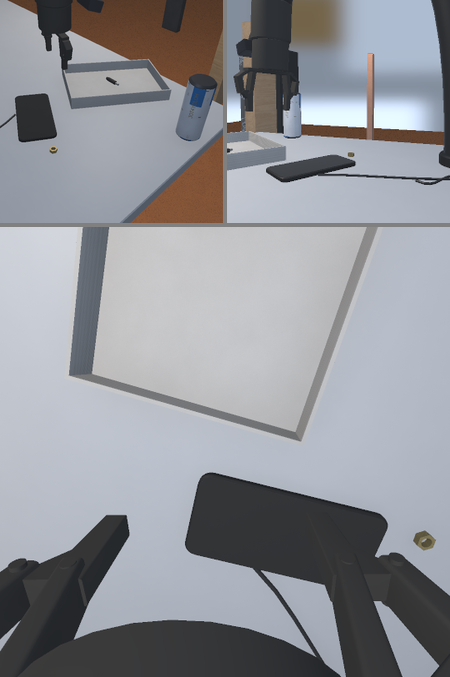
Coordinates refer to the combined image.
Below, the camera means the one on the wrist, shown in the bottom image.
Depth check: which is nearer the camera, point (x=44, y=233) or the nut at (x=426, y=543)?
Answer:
Point (x=44, y=233).
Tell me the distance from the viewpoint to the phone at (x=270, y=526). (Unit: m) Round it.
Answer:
0.23 m.
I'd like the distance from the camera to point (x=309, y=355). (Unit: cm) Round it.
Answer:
19 cm.
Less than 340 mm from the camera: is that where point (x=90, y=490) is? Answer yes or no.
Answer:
Yes.
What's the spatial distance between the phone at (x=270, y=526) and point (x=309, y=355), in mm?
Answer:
132 mm.
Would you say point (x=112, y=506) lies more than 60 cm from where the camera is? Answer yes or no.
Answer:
No.
